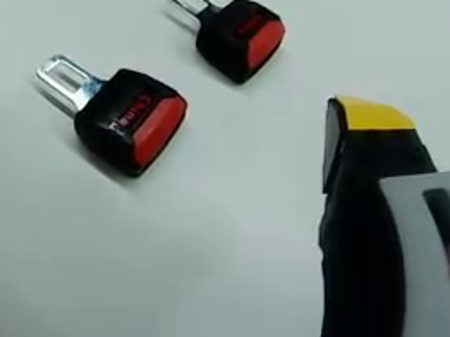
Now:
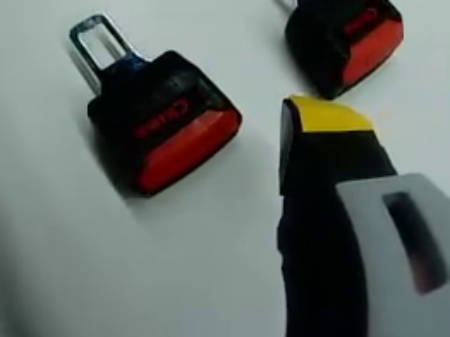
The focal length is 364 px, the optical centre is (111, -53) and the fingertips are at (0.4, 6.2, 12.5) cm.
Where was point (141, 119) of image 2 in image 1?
[118, 114]
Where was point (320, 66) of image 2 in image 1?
[227, 61]
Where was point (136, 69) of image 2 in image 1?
[99, 88]
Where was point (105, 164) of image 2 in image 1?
[94, 160]
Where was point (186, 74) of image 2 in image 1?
[139, 81]
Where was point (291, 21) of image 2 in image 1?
[198, 38]
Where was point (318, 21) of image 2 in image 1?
[218, 30]
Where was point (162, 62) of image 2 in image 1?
[117, 78]
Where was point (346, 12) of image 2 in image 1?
[237, 21]
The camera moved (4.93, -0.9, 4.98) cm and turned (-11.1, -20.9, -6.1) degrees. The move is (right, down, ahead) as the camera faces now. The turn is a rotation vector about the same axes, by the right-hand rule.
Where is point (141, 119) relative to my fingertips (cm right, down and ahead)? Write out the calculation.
Match in image 1: (118, 114)
Lens distortion: noticeable, but triangulation still works here
Without the rotation = (118, 114) rotated by (11.1, 20.9, 6.1) degrees = (238, 49)
Shift in x = 238 - 141 = 97 px
Pixels from centre = 238 - 111 = 127 px
Depth = (focal length · move right - pixels from centre · move ahead) / shift = (364 · 4.93 - 127 · 4.98) / 97 = (1794.52 - 632.46) / 97 = 1162.06 / 97 = 12.0 cm
Right of the camera ≈ 1.1 cm
Down from the camera ≈ 6.1 cm
From the fingertips = (right, down, depth) - fingertips = (1.1, 6.1, 12.0) - (0.4, 6.2, 12.5) = (0.7, -0.1, -0.5) cm
Between the fingers? yes
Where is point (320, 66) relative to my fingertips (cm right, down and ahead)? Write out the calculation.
Match in image 1: (227, 61)
Lens distortion: too large to triangulate
Estimated depth ≈ 13.6 cm
Right of the camera ≈ 9.3 cm
Down from the camera ≈ 5.3 cm
From the fingertips = (right, down, depth) - fingertips = (9.3, 5.3, 13.6) - (0.4, 6.2, 12.5) = (8.9, -0.9, 1.1) cm
Between the fingers? no
